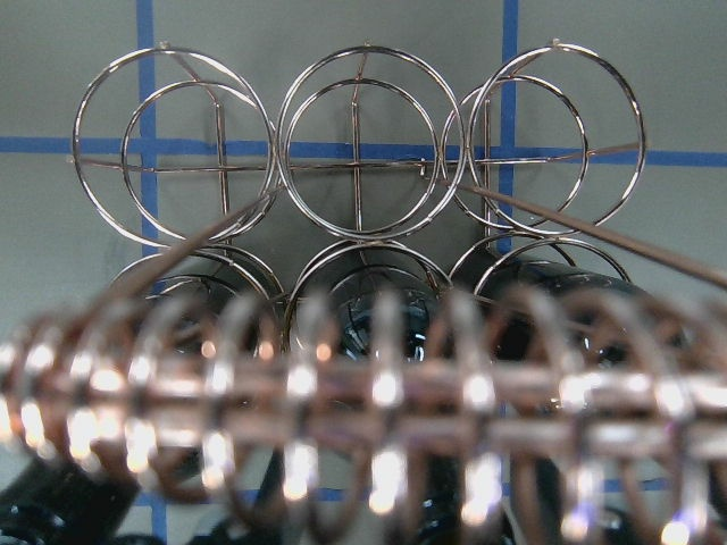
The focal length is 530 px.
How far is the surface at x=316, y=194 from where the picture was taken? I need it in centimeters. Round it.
Approximately 35 centimeters.

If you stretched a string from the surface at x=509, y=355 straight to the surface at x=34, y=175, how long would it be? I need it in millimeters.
Best guess: 316 millimeters.

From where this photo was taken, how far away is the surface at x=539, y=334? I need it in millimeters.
Roughly 140 millimeters.

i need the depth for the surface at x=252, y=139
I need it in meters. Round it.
About 0.34 meters.

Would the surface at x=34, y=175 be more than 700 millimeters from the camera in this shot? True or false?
false

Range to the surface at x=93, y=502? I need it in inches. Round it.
It's 5 inches away.

